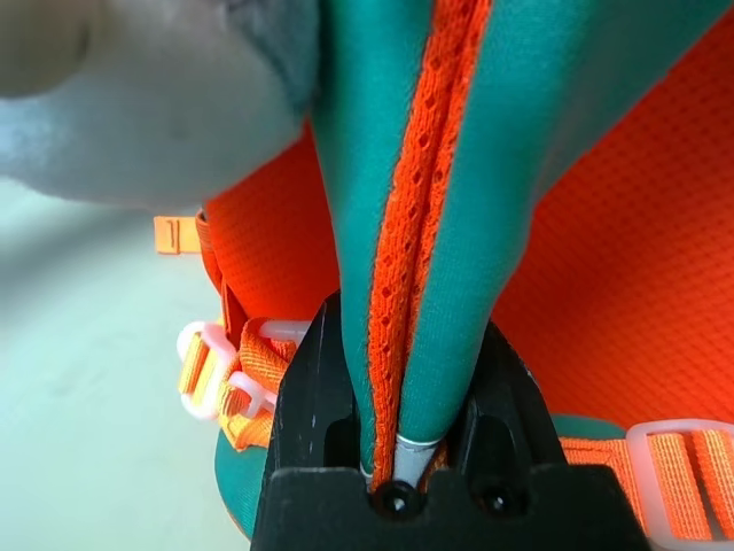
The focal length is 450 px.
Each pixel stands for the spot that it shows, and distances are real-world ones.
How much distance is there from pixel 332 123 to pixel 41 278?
1.197ft

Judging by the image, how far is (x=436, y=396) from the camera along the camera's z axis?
7.6cm

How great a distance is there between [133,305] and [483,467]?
0.289 metres

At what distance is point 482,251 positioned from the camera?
0.063 m

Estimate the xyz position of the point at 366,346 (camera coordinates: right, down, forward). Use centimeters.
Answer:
(0.1, 1.1, 7.3)

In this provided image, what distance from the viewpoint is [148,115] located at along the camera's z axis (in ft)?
0.176

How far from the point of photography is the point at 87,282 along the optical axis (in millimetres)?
329

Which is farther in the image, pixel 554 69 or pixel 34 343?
pixel 34 343

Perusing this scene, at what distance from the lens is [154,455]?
0.230 m

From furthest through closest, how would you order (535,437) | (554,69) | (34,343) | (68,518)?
(34,343)
(68,518)
(535,437)
(554,69)

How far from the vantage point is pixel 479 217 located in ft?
0.199

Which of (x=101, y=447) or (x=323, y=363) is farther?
(x=101, y=447)

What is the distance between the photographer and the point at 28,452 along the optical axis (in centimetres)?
24.1

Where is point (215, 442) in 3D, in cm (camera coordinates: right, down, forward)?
(-7.4, 8.5, 22.9)

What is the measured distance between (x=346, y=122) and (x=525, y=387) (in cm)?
5.6

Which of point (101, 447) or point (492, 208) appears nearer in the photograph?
point (492, 208)

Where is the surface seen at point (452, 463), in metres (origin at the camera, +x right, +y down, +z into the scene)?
(0.017, 0.035, 0.083)

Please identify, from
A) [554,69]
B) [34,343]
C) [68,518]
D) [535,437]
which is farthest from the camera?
[34,343]

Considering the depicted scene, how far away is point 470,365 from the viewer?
7.6cm

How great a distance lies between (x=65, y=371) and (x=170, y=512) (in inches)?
4.94

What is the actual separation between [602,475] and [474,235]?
0.121ft

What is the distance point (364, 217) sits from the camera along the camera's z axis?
0.066 m

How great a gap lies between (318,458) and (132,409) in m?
0.224
